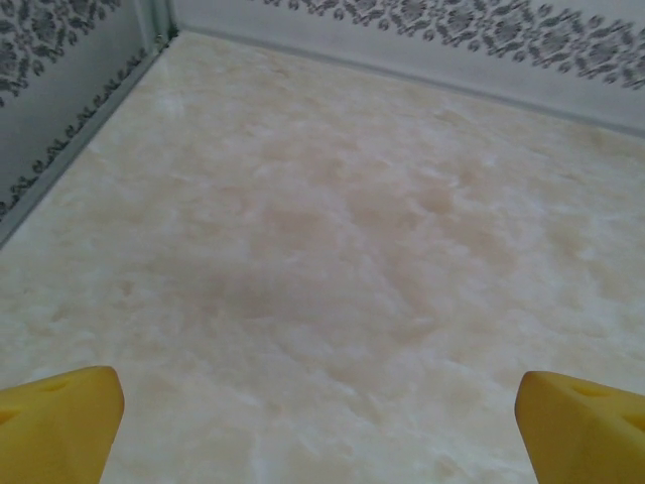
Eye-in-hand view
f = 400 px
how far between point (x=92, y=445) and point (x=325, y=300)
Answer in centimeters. Looks like 24.6 cm.
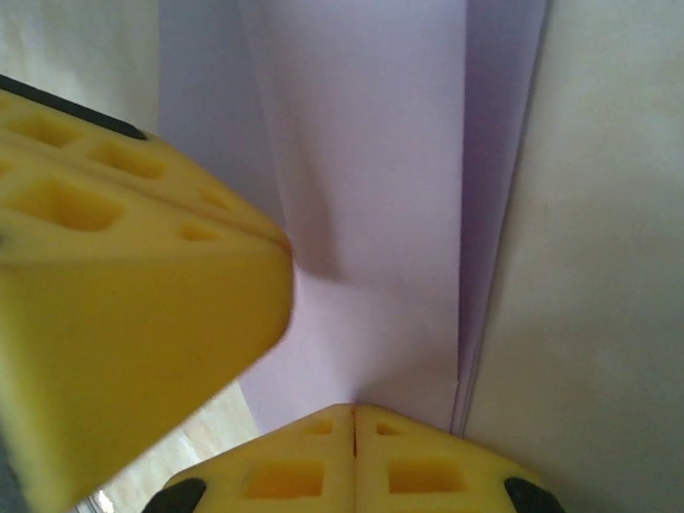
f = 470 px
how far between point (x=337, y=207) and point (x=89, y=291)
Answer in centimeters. Looks like 4.9 cm.
